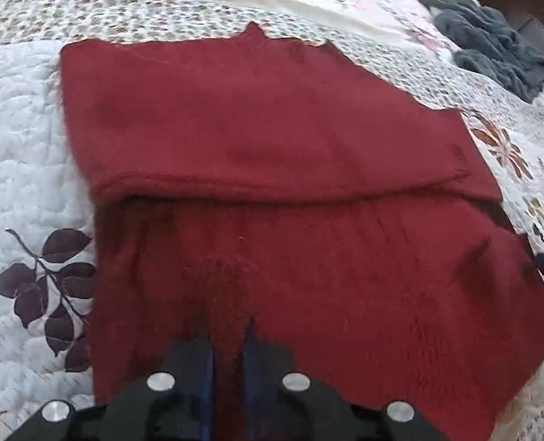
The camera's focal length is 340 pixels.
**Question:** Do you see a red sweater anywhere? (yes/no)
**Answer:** yes

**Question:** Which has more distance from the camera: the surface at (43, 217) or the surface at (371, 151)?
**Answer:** the surface at (371, 151)

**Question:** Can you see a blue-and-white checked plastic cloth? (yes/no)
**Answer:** no

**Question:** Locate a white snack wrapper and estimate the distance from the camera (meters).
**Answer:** no white snack wrapper visible

